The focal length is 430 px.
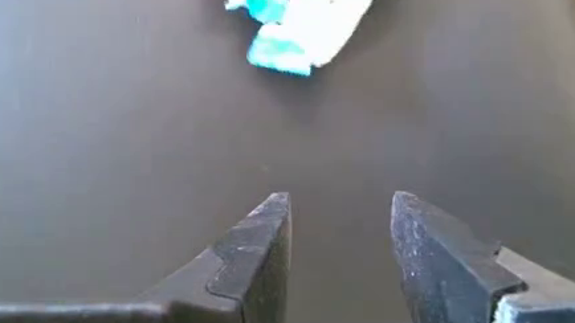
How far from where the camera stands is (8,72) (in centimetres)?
21.6

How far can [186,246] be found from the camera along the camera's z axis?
0.208 metres

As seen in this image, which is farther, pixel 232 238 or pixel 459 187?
pixel 459 187

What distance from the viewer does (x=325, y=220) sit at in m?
0.207

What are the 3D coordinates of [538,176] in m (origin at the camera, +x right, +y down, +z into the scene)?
(0.123, 0.007, 0.204)

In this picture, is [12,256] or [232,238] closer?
[232,238]

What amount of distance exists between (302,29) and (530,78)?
11.7 cm

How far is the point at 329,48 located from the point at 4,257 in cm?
18.2

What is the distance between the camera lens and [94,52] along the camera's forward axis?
0.216m

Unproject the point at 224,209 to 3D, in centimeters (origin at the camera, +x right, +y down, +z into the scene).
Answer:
(-3.0, 2.3, 20.9)

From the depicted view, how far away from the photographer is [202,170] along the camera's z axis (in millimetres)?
210

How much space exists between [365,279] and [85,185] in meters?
0.141

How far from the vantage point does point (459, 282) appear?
0.069 m

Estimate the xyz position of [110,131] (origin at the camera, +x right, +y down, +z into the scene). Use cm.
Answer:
(-8.6, -1.5, 21.3)

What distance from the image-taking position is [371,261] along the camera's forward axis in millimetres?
205

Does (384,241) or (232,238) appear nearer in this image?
(232,238)

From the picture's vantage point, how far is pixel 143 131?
0.212 meters

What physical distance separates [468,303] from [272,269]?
0.032 metres

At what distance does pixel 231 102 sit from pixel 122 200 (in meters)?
0.070

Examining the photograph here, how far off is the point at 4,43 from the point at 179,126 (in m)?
0.099

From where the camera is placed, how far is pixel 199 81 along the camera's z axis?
0.699 feet
